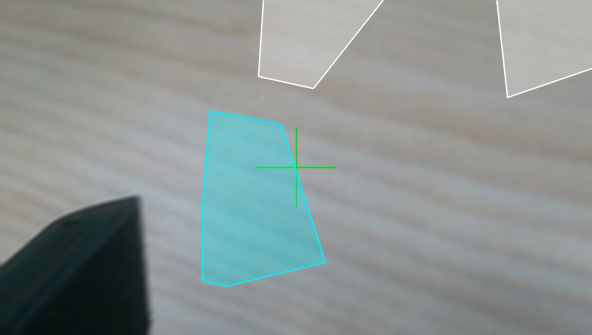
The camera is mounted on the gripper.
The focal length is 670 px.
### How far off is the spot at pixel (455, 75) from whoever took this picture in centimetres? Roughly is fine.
18 cm

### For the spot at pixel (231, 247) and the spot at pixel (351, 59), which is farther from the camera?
The spot at pixel (351, 59)

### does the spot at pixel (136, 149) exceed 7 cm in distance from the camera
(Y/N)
Y

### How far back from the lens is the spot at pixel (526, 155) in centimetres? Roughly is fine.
17 cm

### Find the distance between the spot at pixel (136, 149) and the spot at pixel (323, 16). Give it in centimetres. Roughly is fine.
7 cm

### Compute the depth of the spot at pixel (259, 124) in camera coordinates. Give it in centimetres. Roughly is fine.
18 cm

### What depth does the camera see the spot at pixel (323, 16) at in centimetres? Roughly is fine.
20 cm

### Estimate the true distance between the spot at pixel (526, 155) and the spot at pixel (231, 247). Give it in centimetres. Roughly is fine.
8 cm

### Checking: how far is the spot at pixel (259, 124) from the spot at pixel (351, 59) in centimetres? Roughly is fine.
3 cm

